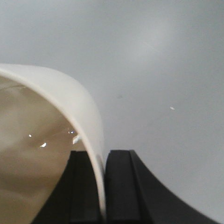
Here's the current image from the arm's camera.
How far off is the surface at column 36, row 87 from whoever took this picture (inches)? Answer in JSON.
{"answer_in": 3.5}
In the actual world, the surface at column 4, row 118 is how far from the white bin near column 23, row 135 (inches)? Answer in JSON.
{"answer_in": 0.7}
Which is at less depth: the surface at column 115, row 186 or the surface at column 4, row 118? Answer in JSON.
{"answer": "surface at column 115, row 186"}
